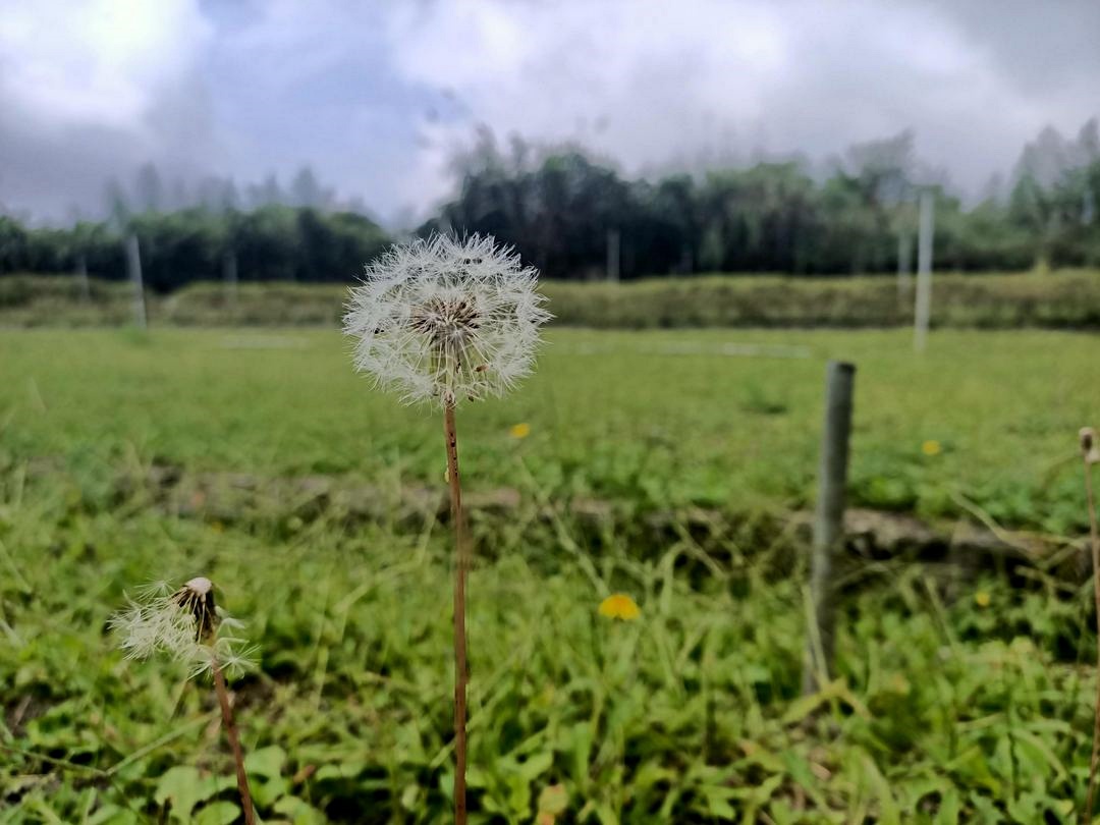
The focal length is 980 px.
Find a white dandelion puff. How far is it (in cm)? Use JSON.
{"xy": [445, 319], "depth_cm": 22.2}
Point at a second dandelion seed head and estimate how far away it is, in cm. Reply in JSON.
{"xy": [180, 628], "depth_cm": 23.2}
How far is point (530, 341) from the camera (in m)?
0.229
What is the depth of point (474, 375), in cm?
22.5
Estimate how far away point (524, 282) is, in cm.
22.8
